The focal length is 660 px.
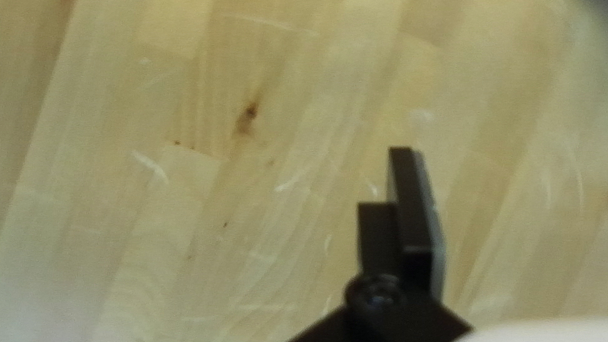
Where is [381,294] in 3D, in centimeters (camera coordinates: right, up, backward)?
(1.2, -2.0, -10.5)

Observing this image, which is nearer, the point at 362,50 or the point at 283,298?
the point at 362,50

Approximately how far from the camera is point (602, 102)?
0.328 m

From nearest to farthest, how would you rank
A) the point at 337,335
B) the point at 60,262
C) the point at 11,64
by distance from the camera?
the point at 337,335, the point at 11,64, the point at 60,262

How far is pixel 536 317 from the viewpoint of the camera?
1.152 ft

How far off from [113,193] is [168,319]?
2.72 inches

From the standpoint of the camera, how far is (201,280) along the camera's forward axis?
0.331 meters

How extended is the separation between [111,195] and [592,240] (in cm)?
24.7

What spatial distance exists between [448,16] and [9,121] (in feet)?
0.686

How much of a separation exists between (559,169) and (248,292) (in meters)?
0.171

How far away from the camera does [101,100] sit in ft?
1.015

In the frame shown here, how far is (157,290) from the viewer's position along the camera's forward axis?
33.0cm

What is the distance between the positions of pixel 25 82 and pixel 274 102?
112 mm

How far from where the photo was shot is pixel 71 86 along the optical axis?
0.307 metres

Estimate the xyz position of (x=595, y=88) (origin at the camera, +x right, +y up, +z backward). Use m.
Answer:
(0.148, 0.042, -0.327)

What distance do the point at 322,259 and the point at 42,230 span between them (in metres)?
0.134

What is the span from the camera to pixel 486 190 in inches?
13.13

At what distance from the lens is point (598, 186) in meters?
0.338

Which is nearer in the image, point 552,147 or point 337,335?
point 337,335

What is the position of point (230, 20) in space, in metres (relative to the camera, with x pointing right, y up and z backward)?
(-0.033, 0.070, -0.307)

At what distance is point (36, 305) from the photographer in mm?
327

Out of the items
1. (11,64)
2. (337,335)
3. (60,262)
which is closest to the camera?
(337,335)
